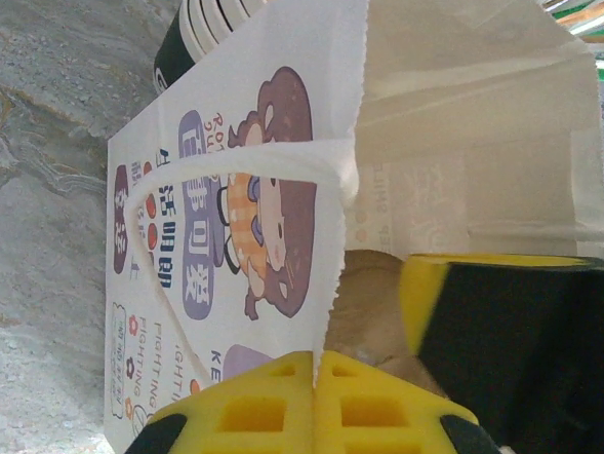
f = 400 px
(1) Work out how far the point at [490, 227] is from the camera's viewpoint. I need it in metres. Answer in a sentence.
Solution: The estimated depth of the point at [490, 227] from the camera is 0.219 metres.
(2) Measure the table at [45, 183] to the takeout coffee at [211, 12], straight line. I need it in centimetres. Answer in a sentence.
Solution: Measured in 3D, the distance from the table at [45, 183] to the takeout coffee at [211, 12] is 16.8 centimetres.
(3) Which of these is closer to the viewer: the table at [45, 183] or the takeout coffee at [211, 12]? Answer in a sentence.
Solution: Depth-wise, of the table at [45, 183] and the takeout coffee at [211, 12], the nearer is the takeout coffee.
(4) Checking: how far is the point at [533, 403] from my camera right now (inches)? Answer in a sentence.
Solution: In camera coordinates, the point at [533, 403] has a depth of 4.0 inches.
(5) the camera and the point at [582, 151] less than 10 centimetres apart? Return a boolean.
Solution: false
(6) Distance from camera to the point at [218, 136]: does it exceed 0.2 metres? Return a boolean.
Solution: false
